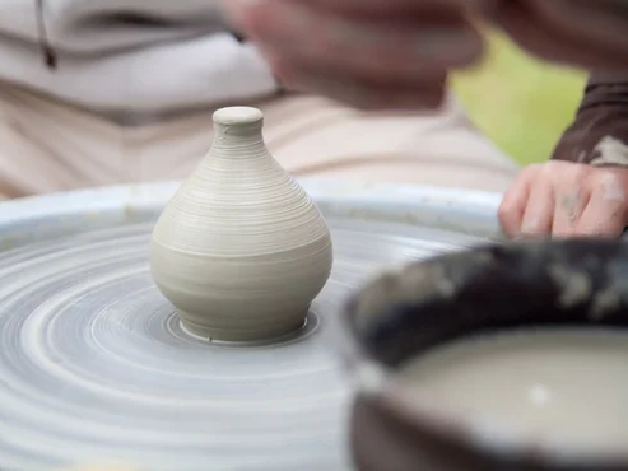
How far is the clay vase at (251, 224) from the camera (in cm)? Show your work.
Edges: (241, 106), (241, 342)
Real size ~ 9.3 cm
Apparent size = 342 - 106 = 236 px
Focal length ~ 1840 px
Distance from the camera = focal length * real size / apparent size = 1840 * 9.3 / 236 = 72.5 cm
